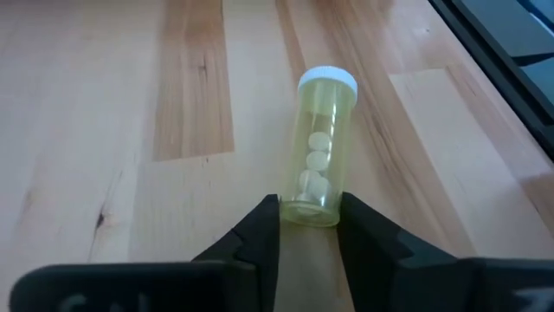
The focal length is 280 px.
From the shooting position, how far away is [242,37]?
0.568 feet

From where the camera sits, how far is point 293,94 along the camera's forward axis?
14.8 centimetres

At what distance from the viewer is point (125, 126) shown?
13.8cm

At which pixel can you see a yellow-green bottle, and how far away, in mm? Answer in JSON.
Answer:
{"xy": [320, 148], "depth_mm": 111}

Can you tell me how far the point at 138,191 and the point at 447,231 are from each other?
0.127m

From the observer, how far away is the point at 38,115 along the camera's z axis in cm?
14.2

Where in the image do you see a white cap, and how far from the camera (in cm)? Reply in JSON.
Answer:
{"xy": [327, 73], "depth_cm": 11.5}

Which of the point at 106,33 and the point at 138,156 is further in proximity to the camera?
the point at 106,33

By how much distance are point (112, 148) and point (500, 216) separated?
0.562 feet

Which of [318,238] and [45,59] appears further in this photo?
[45,59]

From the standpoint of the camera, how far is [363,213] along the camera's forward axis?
8.5cm

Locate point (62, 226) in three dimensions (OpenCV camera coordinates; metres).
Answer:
(-0.087, 0.027, 0.112)

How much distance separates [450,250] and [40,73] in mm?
224

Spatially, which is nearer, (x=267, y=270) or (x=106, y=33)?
(x=267, y=270)

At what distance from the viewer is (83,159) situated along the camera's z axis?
0.128 m

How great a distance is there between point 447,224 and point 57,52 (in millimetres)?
227

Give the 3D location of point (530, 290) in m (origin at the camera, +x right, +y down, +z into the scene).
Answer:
(0.032, 0.017, 0.035)

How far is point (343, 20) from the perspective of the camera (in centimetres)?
18.1

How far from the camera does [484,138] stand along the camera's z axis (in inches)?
5.21
